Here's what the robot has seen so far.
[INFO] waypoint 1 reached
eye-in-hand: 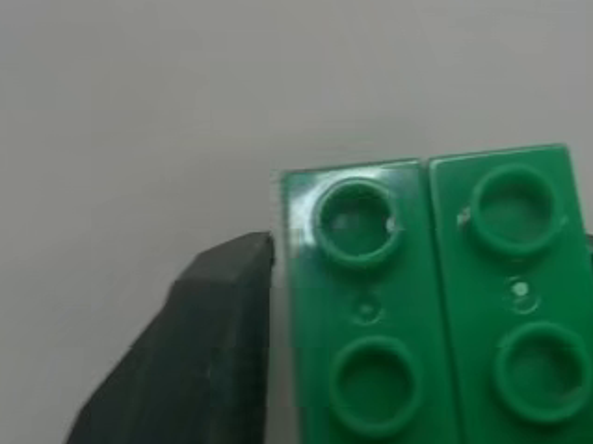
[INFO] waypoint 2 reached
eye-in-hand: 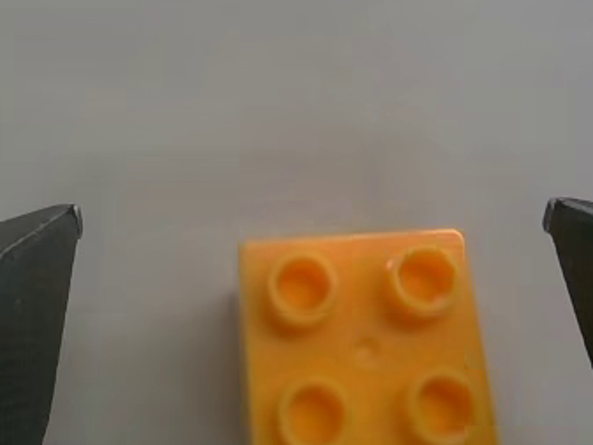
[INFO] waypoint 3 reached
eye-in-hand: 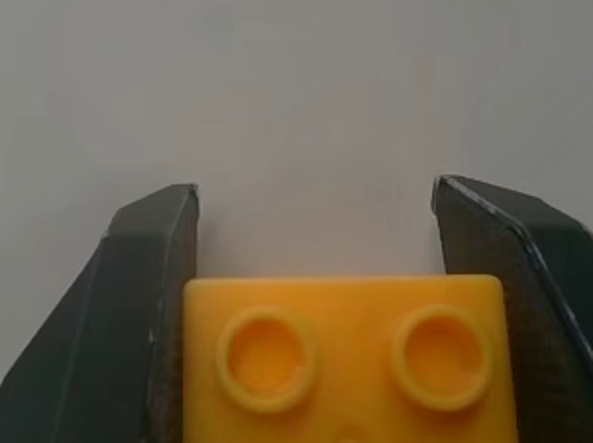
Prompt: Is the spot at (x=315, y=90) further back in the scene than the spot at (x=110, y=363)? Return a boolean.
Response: true

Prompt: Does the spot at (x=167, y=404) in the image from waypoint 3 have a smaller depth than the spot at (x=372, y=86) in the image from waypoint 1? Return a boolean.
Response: true

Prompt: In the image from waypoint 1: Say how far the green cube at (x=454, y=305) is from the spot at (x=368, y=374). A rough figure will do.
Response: around 1 cm

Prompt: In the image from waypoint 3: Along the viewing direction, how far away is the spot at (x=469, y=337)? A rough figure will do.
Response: around 8 cm

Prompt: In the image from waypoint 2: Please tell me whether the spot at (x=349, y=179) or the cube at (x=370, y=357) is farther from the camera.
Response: the spot at (x=349, y=179)

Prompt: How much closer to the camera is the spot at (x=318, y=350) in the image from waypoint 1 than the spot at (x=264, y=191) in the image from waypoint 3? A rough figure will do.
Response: 3 cm

